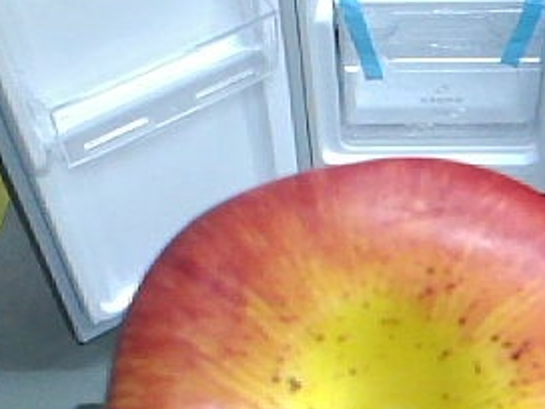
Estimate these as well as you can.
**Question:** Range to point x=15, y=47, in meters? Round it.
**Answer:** 1.01 meters

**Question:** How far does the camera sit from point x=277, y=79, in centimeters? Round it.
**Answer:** 123 centimeters

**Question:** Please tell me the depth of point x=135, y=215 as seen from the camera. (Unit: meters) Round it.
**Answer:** 1.26 meters

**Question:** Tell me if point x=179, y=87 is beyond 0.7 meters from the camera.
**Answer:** yes

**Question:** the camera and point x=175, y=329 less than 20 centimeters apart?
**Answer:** yes

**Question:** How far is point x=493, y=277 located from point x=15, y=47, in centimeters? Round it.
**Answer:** 95 centimeters

